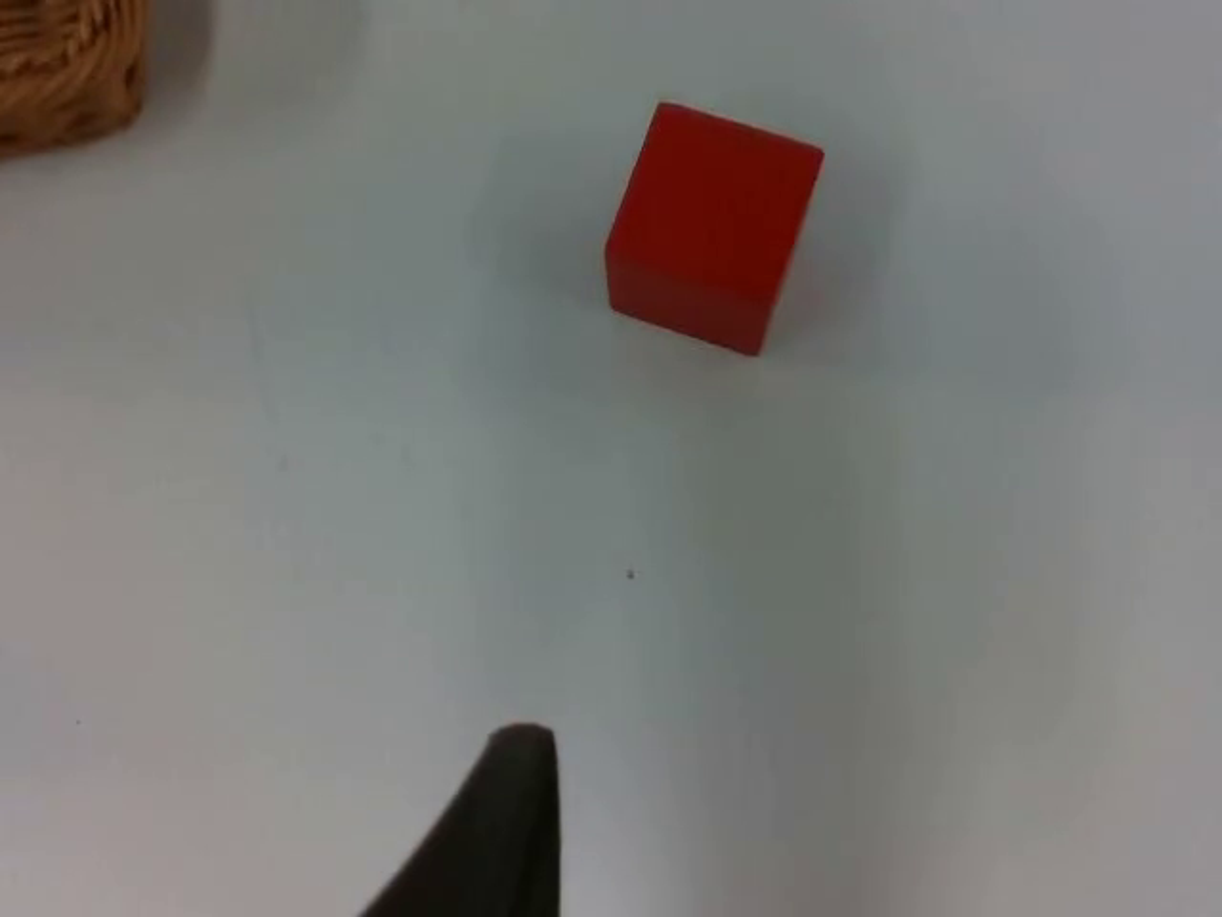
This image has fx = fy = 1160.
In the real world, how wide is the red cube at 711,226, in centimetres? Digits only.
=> 5
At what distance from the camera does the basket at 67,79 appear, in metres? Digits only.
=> 0.32
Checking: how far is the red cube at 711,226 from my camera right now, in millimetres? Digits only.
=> 322
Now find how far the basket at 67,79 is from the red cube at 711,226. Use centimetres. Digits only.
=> 18
